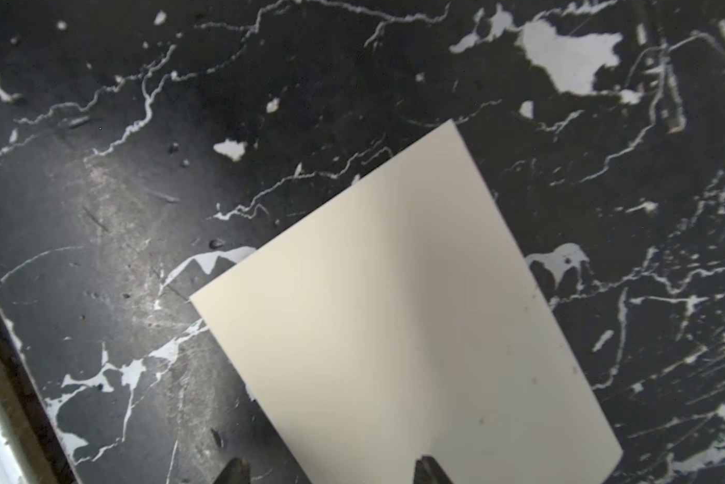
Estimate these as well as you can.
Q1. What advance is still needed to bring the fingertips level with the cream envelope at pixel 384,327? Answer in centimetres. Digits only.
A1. 4.3

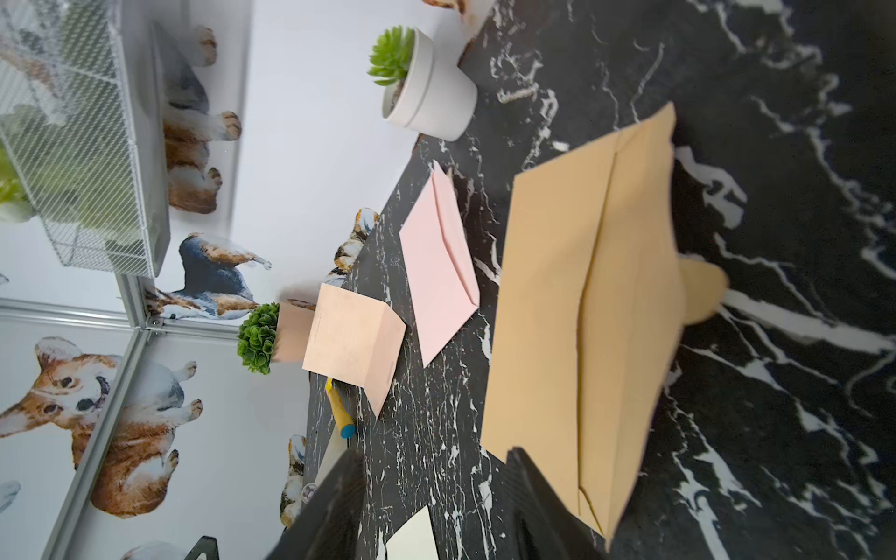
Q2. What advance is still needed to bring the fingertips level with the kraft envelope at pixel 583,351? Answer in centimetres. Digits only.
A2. 9.5

